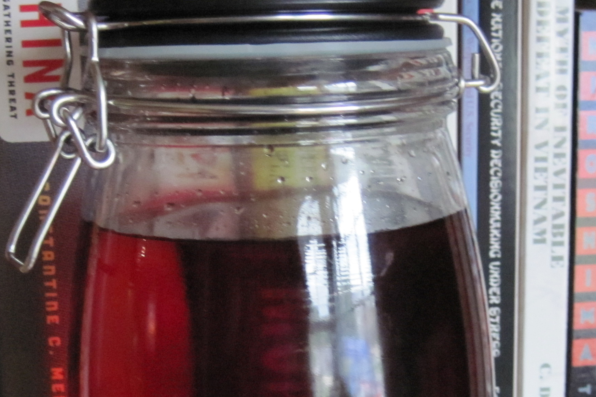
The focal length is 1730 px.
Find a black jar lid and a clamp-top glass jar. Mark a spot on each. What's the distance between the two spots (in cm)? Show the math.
Black jar lid: pixel (266, 13), depth: about 43.2 cm
Clamp-top glass jar: pixel (281, 368), depth: about 45.3 cm
Gap across the image: about 8.9 cm
Depth gap = 45.3 - 43.2 = 2.1 cm
Straight-line distance = sqrt(gap across the image^2 + depth gap^2) = sqrt(8.9^2 + 2.1^2) = 9.1 cm
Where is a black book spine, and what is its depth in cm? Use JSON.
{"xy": [55, 284], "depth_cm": 55.0}
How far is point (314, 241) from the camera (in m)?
0.46
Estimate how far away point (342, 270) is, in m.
0.45
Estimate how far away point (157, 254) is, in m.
0.46
